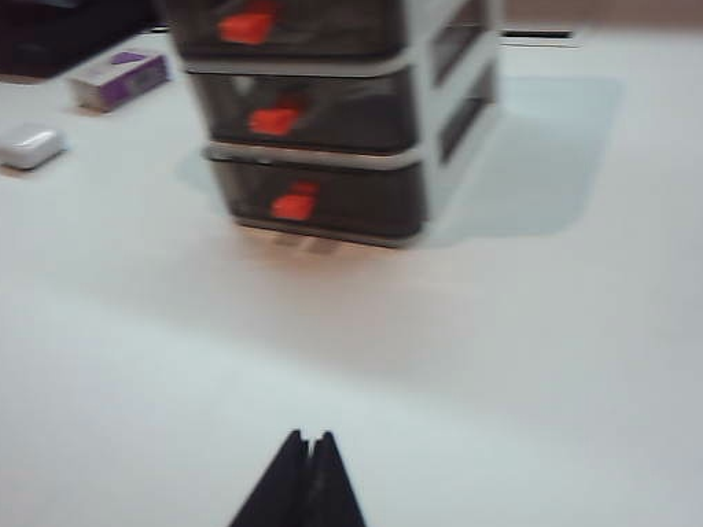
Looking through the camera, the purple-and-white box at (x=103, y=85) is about 0.56 meters away.
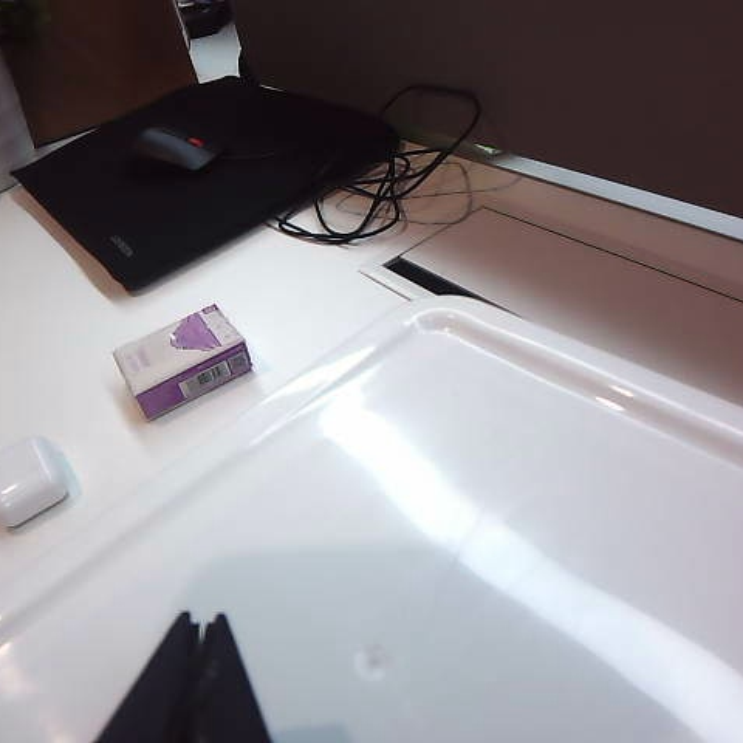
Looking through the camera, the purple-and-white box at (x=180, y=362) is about 0.43 meters away.
